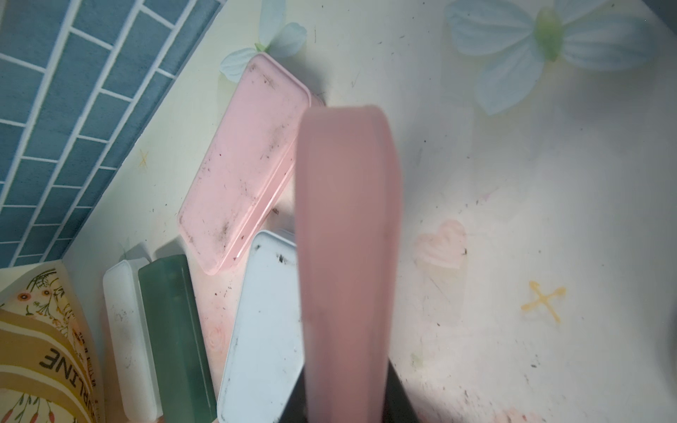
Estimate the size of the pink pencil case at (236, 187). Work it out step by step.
Actual span ≈ 20.0 cm
Edge pixels: (200, 266), (290, 74)
Apparent span = √((290 - 200)² + (266 - 74)²) = 212 px
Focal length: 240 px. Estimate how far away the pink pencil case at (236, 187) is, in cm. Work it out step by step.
Depth = focal length · actual span / apparent span = 240 · 20.0 / 212 = 22.6 cm
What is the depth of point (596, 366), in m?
0.14
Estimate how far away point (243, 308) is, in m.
0.22
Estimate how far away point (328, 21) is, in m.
0.22
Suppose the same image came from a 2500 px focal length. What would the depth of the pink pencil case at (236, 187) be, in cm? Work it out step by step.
Depth = focal length · actual span / apparent span = 2500 · 20.0 / 212 = 235.8 cm
